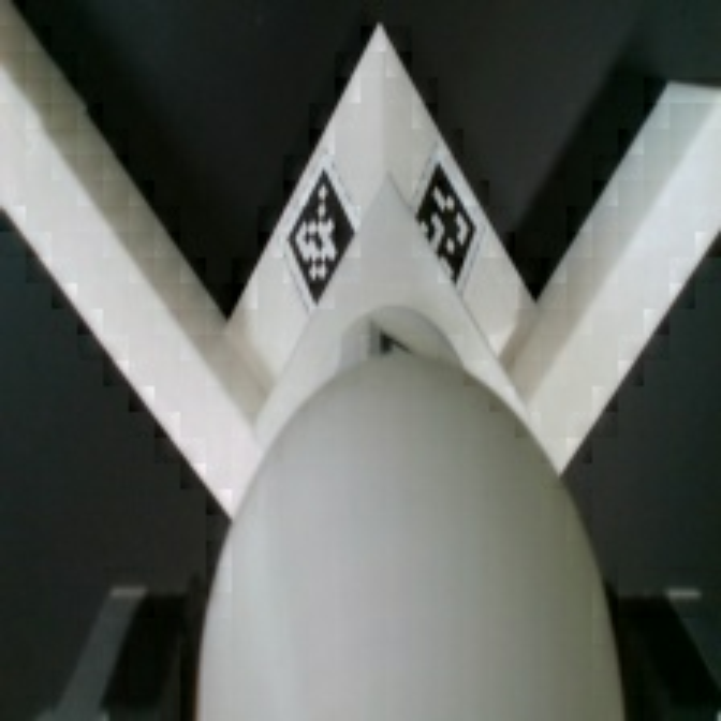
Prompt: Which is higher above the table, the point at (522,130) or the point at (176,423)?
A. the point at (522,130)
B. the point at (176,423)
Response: B

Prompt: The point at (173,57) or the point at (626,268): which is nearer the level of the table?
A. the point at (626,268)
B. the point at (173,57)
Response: B

